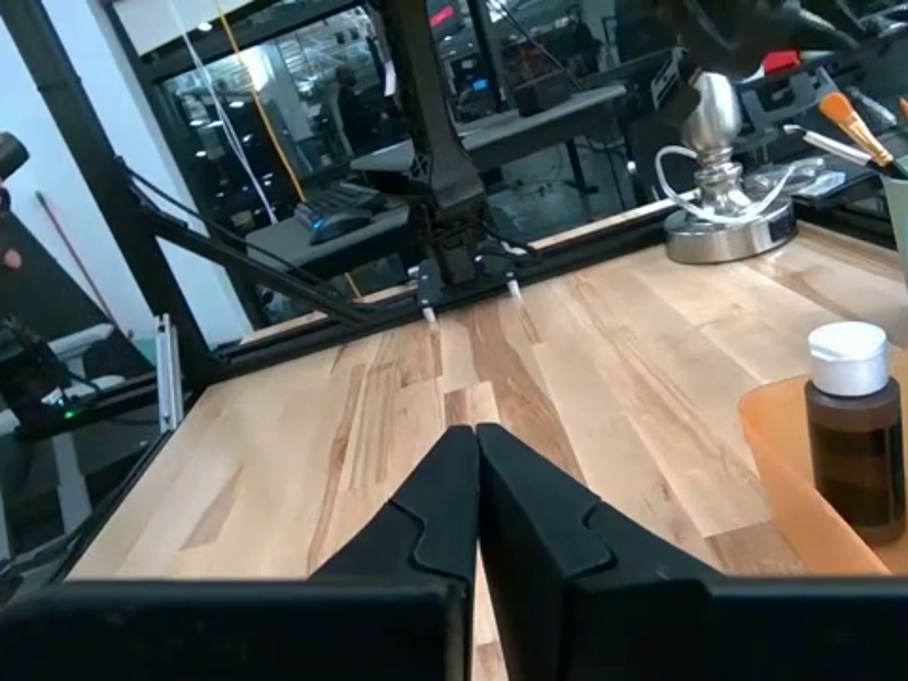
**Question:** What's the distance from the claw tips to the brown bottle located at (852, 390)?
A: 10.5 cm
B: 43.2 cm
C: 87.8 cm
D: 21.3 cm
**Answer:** D

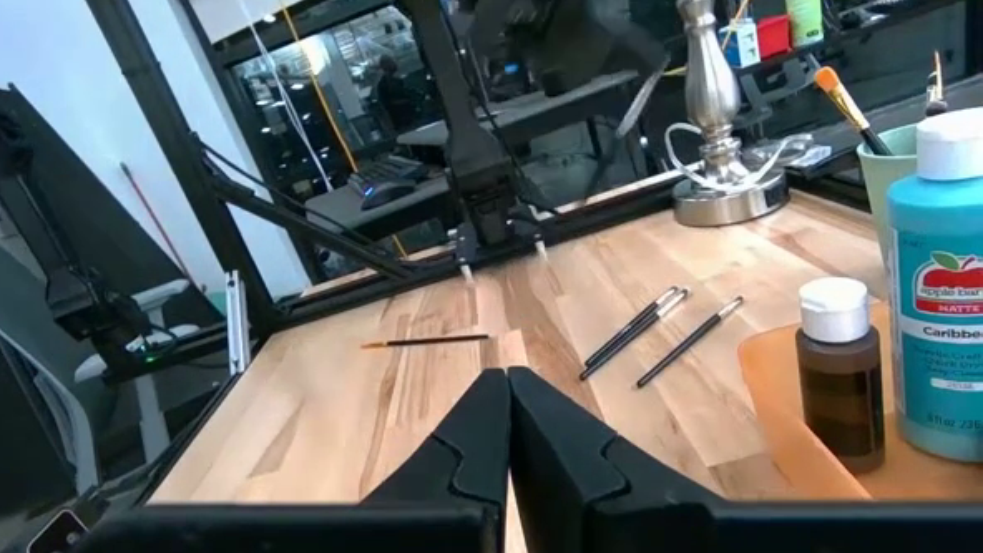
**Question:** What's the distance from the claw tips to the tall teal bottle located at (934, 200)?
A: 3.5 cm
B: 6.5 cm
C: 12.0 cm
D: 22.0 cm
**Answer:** D

